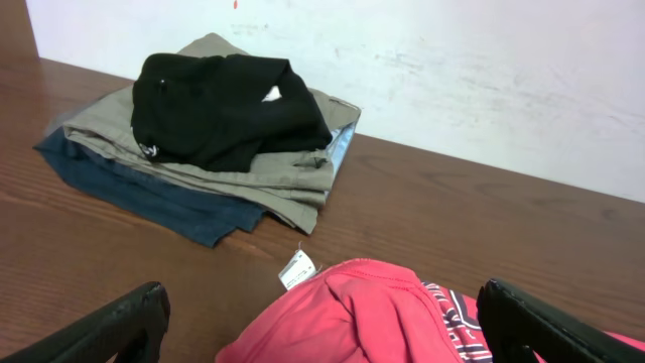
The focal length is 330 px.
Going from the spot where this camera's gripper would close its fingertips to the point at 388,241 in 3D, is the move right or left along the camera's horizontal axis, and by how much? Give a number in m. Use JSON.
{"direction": "right", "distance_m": 0.074}

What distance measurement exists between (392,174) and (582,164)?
0.388 metres

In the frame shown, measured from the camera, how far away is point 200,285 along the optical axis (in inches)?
10.82

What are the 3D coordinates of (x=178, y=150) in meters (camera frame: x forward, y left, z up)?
(0.317, 0.142, 0.031)

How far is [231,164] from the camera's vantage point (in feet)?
1.086

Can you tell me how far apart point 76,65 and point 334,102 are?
48.5 centimetres

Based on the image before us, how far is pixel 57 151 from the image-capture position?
321 millimetres

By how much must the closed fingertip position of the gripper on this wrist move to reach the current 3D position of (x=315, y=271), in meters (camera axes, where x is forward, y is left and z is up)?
(0.220, 0.008, -0.052)

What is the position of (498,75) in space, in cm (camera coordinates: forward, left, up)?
(53.6, -28.5, 17.7)

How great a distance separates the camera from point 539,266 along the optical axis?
0.402m

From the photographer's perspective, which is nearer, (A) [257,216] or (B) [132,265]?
(B) [132,265]

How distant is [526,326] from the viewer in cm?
7.4

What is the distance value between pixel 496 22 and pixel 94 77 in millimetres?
672

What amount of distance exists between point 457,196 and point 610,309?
21.8 centimetres

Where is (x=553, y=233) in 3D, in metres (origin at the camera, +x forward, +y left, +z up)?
(0.473, -0.333, -0.074)

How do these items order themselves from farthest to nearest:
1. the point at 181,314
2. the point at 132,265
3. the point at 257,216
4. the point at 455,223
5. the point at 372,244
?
the point at 455,223
the point at 372,244
the point at 257,216
the point at 132,265
the point at 181,314

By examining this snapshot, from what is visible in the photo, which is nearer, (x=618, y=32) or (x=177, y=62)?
(x=177, y=62)

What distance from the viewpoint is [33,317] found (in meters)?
0.224

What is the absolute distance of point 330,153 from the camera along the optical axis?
1.271 feet

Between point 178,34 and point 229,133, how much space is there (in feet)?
1.071

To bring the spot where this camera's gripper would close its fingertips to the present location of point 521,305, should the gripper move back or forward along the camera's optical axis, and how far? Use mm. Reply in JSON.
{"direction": "back", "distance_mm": 17}

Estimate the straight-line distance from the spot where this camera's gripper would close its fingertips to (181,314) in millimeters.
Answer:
201

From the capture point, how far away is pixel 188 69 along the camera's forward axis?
0.366m

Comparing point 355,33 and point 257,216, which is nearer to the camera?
point 257,216

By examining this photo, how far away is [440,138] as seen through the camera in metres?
0.601

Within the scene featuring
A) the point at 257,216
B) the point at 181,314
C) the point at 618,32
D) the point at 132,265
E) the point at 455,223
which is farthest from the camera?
the point at 618,32

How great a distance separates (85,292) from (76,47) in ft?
1.703
